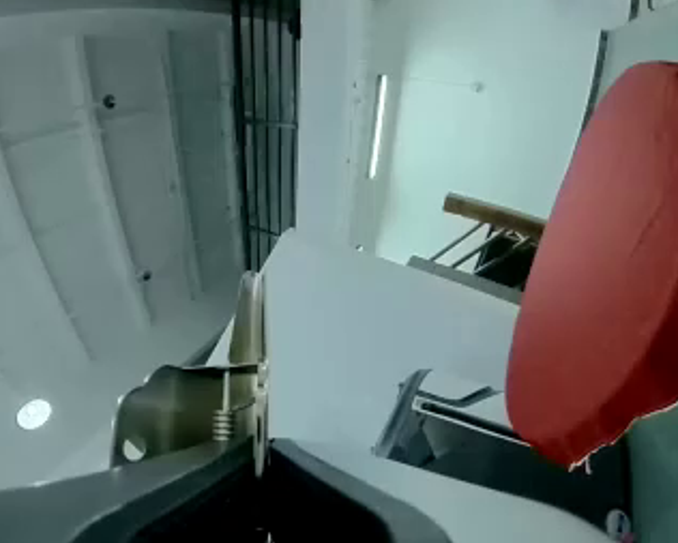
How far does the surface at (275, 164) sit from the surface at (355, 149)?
About 98.3cm, straight-line.
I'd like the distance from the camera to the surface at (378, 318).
The depth is 181.8cm.
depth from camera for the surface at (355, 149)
Somewhere near 388.5cm.
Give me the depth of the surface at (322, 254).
It's 186.0cm away.
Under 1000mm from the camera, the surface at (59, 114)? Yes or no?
no
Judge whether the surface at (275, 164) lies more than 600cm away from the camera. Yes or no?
no
